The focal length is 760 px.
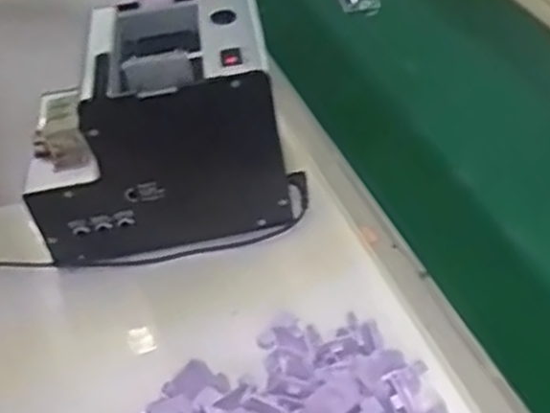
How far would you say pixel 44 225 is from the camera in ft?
1.819

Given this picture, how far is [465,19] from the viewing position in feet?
2.835

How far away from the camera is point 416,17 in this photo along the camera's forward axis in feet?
2.842

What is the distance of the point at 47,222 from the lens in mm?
551

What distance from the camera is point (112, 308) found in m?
0.609

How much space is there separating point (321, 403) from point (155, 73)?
0.858 ft

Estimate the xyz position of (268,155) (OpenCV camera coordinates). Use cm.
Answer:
(-0.4, -3.6, 53.6)

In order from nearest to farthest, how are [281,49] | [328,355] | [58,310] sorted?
[328,355] < [58,310] < [281,49]

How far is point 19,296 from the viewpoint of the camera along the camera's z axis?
23.39 inches

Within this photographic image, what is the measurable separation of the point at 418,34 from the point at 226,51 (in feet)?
1.373

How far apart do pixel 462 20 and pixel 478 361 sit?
0.499m

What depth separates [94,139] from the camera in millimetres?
519

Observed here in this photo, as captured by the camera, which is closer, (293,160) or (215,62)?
(215,62)

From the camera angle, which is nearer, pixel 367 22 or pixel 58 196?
pixel 58 196

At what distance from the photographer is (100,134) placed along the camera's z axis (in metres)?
0.516

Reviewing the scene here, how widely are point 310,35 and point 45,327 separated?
1.343 ft

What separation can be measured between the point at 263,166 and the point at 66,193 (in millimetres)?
138

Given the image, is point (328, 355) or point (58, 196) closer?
point (328, 355)

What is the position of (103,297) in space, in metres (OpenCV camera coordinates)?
(-0.133, 0.071, 0.603)

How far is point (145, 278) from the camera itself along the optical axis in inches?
23.26

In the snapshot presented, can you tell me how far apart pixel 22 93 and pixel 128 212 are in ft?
1.658

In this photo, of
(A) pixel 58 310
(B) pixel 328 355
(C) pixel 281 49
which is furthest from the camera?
(C) pixel 281 49

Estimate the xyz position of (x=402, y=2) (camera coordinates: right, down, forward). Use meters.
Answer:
(0.151, -0.241, 0.880)
